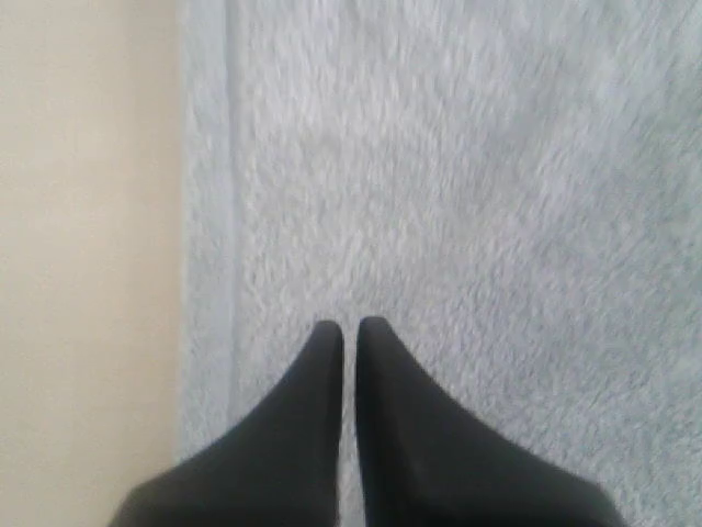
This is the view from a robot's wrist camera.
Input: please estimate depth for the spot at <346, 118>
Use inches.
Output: 7.4 inches
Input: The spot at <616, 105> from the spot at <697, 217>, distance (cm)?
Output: 4.4 centimetres
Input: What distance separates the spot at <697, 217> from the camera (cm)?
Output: 17.7 centimetres
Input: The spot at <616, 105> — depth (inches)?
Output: 7.1 inches
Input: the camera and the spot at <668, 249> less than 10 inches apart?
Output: Yes
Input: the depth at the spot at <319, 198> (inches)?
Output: 7.4 inches
